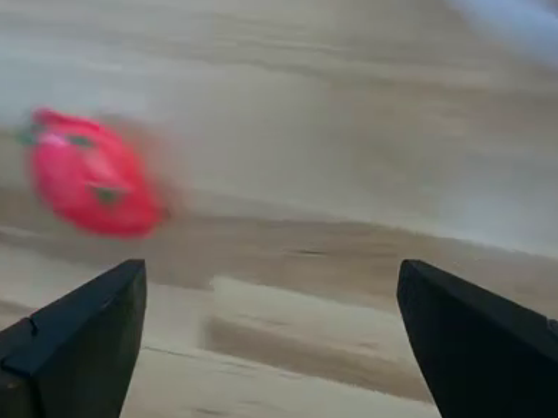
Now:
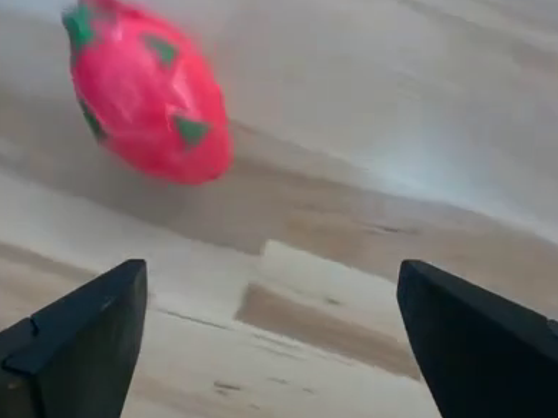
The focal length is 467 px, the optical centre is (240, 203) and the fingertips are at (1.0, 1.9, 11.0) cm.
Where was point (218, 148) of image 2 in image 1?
[141, 205]
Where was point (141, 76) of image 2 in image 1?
[70, 163]
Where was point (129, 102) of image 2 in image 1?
[64, 182]
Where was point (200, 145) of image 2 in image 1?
[119, 205]
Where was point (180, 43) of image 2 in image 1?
[103, 136]
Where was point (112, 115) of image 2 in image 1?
[55, 193]
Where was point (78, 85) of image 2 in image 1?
[32, 177]
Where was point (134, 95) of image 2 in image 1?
[66, 177]
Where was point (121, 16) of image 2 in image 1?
[55, 126]
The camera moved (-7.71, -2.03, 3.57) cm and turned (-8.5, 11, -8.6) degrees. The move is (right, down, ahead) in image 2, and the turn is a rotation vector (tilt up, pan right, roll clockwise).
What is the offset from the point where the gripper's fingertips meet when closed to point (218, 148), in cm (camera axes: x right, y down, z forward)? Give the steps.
Same point in image 1: (141, 205)
Lens distortion: small
Corrected for the turn = (141, 205) rotated by (8.5, -11, 8.6) degrees = (47, 110)
Disparity in x = 47 - 218 = -171 px
Pixels from centre = 47 - 240 = -193 px
Depth = (focal length * move right - pixels from centre * move ahead) / disparity = (467 * (-7.71) - (-193) * 3.57) / (-171) = (-3600.57 - (-689.01)) / (-171) = -2911.56 / (-171) = 17.0 cm
Right of the camera = (x - centre x) * depth / focal length = (218 - 240) * 17.0 / 467 = -0.8 cm
Down from the camera = (y - centre y) * depth / focal length = (148 - 203) * 17.0 / 467 = -2.0 cm
Offset = (right, down, depth) - fingertips = (-0.8, -2.0, 17.0) - (1.0, 1.9, 11.0) = (-1.8, -3.9, 6.0) cm
Is that point where the fingertips would close? no
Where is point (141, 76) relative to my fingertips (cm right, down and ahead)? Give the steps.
Same point in image 1: (70, 163)
Lens distortion: small
Corrected for the turn = (70, 163) rotated by (8.5, -11, 8.6) degrees = (-33, 49)
Disparity in x = -33 - 141 = -174 px
Pixels from centre = -33 - 240 = -273 px
Depth = (focal length * move right - pixels from centre * move ahead) / disparity = (467 * (-7.71) - (-273) * 3.57) / (-174) = (-3600.57 - (-974.61)) / (-174) = -2625.96 / (-174) = 15.1 cm
Right of the camera = (x - centre x) * depth / focal length = (141 - 240) * 15.1 / 467 = -3.2 cm
Down from the camera = (y - centre y) * depth / focal length = (76 - 203) * 15.1 / 467 = -4.1 cm
Offset = (right, down, depth) - fingertips = (-3.2, -4.1, 15.1) - (1.0, 1.9, 11.0) = (-4.2, -6.0, 4.1) cm
Is that point where the fingertips would close? no
